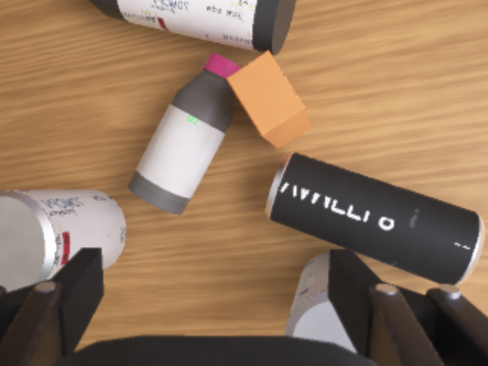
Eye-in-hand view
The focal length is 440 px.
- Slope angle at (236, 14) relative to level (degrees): 35°
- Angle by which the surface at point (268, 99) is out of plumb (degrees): 90°
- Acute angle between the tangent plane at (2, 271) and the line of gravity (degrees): 90°
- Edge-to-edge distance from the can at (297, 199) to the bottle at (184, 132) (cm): 5 cm
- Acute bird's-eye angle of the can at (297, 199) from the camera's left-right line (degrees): 20°
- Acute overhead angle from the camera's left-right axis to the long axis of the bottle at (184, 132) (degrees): 61°
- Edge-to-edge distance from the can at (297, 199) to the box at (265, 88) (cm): 1 cm
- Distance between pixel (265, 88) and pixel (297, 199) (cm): 8 cm
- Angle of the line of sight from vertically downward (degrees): 11°
